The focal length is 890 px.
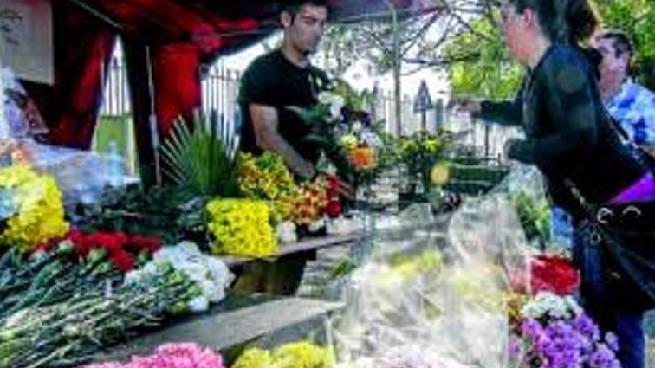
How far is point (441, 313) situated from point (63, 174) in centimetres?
159

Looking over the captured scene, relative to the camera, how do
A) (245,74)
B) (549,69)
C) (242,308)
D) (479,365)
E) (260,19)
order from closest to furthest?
(479,365) → (242,308) → (549,69) → (245,74) → (260,19)

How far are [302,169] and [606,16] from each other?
34.5 ft

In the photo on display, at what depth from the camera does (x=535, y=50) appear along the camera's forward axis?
2.99m

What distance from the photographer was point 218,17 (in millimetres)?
5127

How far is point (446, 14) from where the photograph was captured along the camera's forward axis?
18.0ft

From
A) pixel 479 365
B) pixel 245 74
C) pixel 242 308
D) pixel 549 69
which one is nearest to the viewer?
pixel 479 365

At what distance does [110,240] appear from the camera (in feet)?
7.70

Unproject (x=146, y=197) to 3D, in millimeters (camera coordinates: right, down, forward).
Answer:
(-608, 47, 3007)

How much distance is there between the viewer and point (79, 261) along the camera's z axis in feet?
7.20

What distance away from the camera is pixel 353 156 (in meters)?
3.68

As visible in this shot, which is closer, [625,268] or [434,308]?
[434,308]

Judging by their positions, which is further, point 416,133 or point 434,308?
point 416,133

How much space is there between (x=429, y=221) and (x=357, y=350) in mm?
882

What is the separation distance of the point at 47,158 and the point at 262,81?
1217 millimetres

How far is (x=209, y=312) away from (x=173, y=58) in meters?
3.31

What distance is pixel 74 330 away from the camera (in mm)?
1680

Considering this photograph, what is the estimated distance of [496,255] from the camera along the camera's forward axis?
2173 mm

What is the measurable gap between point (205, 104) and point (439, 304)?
4.46m

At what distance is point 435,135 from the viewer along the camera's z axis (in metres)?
5.49

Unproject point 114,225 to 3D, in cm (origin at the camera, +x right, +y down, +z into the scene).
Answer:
(-66, 13, 276)

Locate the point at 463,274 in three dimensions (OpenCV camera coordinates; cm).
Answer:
(28, 18, 180)

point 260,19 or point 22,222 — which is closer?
point 22,222
